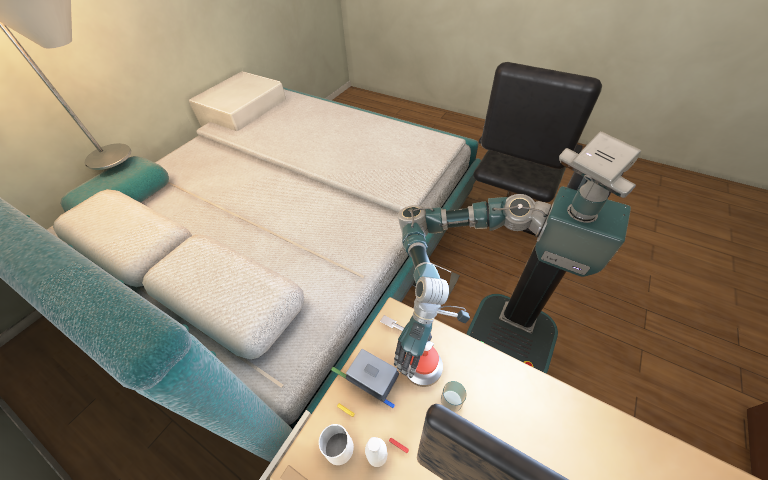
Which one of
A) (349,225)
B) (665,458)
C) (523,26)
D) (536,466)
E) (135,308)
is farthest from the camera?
(523,26)

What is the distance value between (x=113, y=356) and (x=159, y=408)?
1.488m

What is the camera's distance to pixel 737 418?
63.76 inches

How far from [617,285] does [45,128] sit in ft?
11.158

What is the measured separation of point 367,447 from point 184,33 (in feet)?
8.754

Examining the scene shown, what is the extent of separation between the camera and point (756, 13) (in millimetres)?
2059

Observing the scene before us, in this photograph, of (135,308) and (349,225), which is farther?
(349,225)

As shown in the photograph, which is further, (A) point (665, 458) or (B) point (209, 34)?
(B) point (209, 34)

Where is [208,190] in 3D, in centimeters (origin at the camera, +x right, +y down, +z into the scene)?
(-105.8, -29.8, 204.8)

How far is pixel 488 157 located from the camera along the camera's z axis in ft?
6.927

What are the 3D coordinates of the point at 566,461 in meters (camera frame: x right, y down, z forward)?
(0.489, 0.594, 0.911)

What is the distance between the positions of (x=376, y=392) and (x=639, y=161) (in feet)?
10.227

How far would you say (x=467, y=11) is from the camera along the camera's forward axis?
2849 mm

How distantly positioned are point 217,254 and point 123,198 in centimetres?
73.7

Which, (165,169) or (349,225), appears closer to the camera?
(349,225)

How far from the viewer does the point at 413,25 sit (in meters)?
3.155

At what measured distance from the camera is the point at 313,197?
197.3cm

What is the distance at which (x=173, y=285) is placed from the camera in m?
1.414

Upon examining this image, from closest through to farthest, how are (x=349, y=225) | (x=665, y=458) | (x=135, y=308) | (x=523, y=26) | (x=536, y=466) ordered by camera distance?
(x=536, y=466) < (x=135, y=308) < (x=665, y=458) < (x=349, y=225) < (x=523, y=26)

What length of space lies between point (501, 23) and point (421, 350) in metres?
2.917

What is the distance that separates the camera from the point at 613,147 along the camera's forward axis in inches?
31.13

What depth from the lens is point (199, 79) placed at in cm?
244.2

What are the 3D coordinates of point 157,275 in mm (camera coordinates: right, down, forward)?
(-967, 152, 1451)
